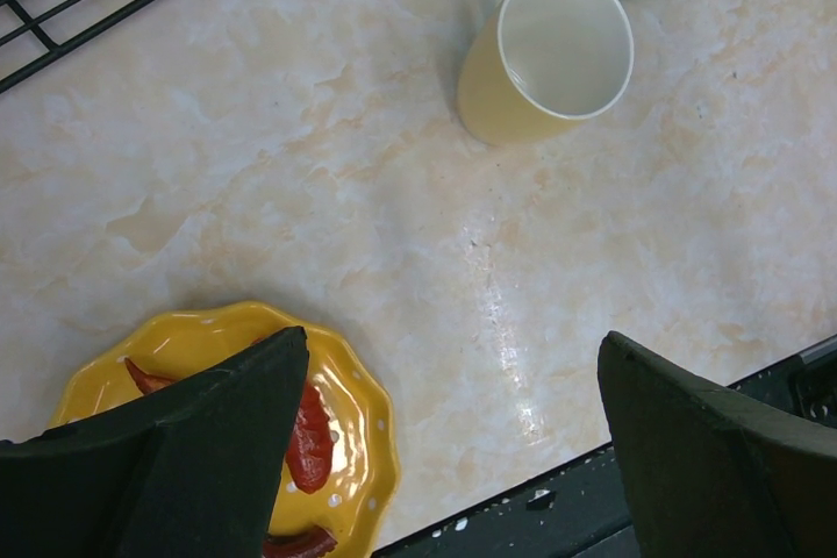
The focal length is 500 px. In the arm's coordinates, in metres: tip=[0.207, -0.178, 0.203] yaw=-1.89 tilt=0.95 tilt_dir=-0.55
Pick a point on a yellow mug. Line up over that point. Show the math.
Yellow mug: at (550, 58)
Going straight down, the gripper lands at: (362, 320)
Gap right in the image ≈ 0.109 m
Gap up in the image ≈ 0.165 m
Image right, in the arm's axes = (cos(yaw), sin(yaw)) = (cos(-1.89), sin(-1.89)) = (-0.314, -0.949)
Image up, in the arm's axes = (-sin(yaw), cos(yaw)) = (0.949, -0.314)
Move = gap right * image right + gap up * image up = 0.109 * (-0.314, -0.949) + 0.165 * (0.949, -0.314) = (0.122, -0.155) m
Goal = tip + move = (0.207, -0.178) + (0.122, -0.155) = (0.329, -0.333) m
Distance to move = sqrt(0.122^2 + (-0.155)^2) = 0.197 m
Lined up to begin with (within 0.02 m)? 0.197 >= 0.02, so no
